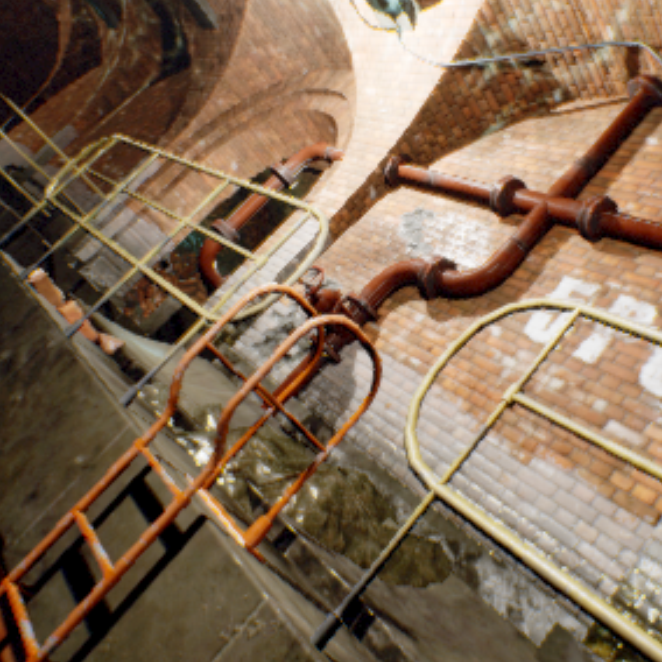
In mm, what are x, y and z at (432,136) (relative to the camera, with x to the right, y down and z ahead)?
(1088, -2075, 7597)

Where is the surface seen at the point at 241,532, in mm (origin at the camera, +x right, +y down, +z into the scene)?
(-315, 726, 2907)

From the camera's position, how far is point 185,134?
38.2ft

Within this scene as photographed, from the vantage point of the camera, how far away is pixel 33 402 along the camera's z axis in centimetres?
391

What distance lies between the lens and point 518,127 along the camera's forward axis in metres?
7.23

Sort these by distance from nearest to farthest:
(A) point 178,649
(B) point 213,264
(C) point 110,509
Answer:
(A) point 178,649 → (C) point 110,509 → (B) point 213,264

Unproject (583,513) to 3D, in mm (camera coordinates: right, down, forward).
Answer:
(1507, 1052, 4412)

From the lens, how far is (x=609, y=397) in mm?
4776

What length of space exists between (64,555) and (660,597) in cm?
277

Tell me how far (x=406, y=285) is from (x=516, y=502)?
8.14 ft

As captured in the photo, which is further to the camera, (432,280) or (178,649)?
(432,280)

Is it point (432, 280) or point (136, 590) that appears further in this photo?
point (432, 280)

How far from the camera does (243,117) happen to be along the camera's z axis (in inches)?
444

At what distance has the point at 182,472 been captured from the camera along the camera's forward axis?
10.5ft

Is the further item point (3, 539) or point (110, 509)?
point (3, 539)

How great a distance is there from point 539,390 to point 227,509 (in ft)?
8.67

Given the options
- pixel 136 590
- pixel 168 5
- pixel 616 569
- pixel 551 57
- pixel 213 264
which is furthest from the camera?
pixel 168 5

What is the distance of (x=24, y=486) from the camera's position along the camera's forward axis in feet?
11.3

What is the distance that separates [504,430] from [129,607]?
3096 mm

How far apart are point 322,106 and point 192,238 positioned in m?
6.35

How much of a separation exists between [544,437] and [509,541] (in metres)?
2.99

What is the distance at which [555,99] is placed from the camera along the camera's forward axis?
23.1ft

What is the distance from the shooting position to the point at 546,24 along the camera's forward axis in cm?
642
